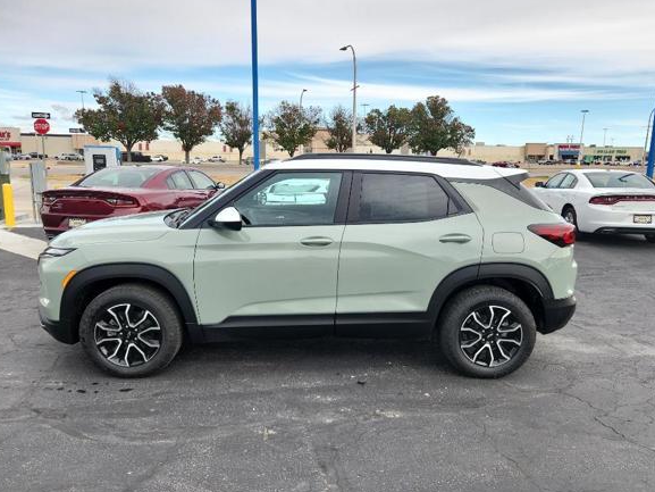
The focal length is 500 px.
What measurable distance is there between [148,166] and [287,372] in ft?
19.0

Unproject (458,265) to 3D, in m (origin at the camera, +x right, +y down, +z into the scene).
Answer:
(0.97, 0.14, 3.68)

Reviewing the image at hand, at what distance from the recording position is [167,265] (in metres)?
3.60

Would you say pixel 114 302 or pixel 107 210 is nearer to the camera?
pixel 114 302

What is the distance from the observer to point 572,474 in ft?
8.96

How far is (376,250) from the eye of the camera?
11.9 ft

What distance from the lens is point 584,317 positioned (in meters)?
5.39

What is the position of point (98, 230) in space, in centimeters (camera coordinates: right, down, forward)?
(-174, -12, 379)

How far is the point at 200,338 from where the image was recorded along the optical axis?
3.72m

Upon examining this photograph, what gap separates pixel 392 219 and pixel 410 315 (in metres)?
0.73

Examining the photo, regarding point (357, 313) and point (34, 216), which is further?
point (34, 216)

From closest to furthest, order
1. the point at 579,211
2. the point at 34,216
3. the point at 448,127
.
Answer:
the point at 579,211 < the point at 34,216 < the point at 448,127

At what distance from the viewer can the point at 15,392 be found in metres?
3.62

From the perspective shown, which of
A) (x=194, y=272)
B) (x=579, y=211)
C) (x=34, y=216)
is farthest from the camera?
(x=34, y=216)

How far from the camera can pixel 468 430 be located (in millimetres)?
3158

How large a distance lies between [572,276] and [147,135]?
4321 centimetres

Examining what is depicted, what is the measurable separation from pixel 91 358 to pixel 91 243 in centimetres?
94

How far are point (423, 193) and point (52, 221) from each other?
18.5 ft

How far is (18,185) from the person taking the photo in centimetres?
2301

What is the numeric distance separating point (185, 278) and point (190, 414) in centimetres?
93

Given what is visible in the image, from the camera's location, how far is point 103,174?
8069 millimetres

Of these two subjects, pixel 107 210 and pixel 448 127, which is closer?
pixel 107 210

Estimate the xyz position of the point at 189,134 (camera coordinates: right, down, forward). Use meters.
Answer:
(-13.04, -10.48, 46.80)
